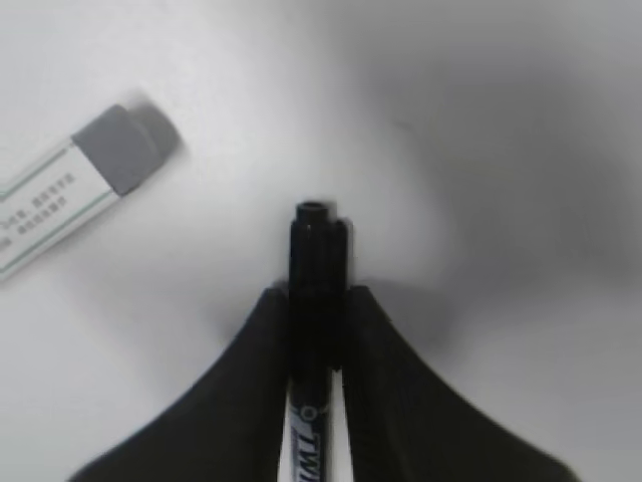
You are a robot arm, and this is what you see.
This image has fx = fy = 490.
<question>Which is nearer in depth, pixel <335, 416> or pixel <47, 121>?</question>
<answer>Of pixel <335, 416> and pixel <47, 121>, nearest the camera position is pixel <47, 121>.</answer>
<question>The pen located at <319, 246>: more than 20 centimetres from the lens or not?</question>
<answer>Nope</answer>
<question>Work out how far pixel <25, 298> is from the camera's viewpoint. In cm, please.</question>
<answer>Seen from the camera, pixel <25, 298> lies at a depth of 11.9 centimetres.</answer>
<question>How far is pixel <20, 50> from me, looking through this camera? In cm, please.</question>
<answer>In camera coordinates, pixel <20, 50> has a depth of 10.4 centimetres.</answer>
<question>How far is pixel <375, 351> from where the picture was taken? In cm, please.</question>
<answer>Looking through the camera, pixel <375, 351> is about 8.7 centimetres away.</answer>
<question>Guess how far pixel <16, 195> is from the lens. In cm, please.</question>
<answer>From the lens, pixel <16, 195> is about 10.3 centimetres away.</answer>
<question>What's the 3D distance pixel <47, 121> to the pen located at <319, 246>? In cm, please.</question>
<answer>The distance separating pixel <47, 121> and the pen located at <319, 246> is roughly 6.5 centimetres.</answer>
